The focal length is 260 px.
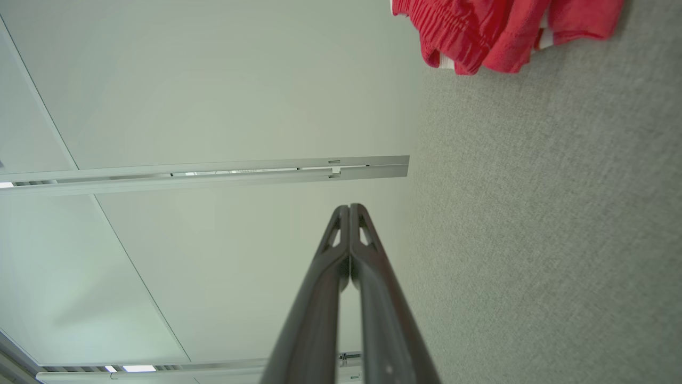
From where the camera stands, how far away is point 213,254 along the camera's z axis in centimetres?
96.6

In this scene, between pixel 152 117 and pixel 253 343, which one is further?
pixel 253 343

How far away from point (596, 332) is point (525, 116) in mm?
126

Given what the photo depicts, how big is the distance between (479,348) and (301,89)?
2.148 ft

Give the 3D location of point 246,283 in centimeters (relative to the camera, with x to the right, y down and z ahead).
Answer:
(-37.5, 37.1, 105.3)

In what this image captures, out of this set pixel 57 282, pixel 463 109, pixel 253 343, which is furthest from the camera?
pixel 253 343

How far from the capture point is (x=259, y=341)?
127.0cm

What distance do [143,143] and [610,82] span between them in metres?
0.940

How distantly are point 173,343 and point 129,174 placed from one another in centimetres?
89.9

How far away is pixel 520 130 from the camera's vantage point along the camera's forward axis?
17.1cm

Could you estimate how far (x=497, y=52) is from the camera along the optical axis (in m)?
0.133

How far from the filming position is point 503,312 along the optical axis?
194 mm

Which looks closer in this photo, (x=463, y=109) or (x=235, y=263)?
(x=463, y=109)

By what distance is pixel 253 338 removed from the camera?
1.254 metres

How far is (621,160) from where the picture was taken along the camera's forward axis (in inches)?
4.38

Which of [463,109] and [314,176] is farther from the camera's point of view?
[314,176]

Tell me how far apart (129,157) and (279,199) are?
0.456 m

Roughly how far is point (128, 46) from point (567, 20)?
0.843 metres

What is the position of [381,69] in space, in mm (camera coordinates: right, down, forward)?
(106, -313, 669)

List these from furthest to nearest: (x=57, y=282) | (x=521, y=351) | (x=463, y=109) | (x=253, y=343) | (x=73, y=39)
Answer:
(x=253, y=343)
(x=57, y=282)
(x=73, y=39)
(x=463, y=109)
(x=521, y=351)

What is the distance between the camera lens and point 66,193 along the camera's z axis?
0.792 m

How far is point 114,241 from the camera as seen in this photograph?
902 millimetres

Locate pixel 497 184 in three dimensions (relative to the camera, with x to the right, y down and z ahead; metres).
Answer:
(0.118, -0.005, 0.195)
